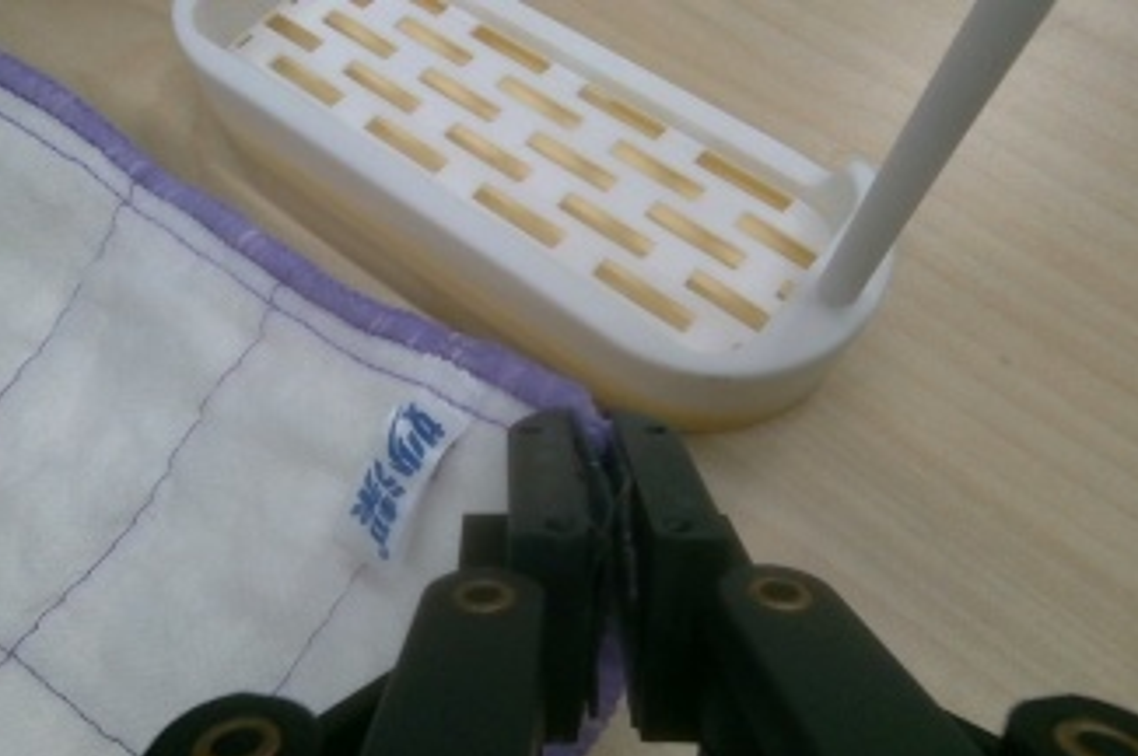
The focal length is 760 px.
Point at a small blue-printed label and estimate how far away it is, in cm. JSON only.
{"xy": [425, 428], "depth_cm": 12.1}
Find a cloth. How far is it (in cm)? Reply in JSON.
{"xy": [96, 400], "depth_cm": 15.0}
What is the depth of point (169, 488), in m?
0.14
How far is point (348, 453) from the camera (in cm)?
13.0
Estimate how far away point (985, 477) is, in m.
0.14
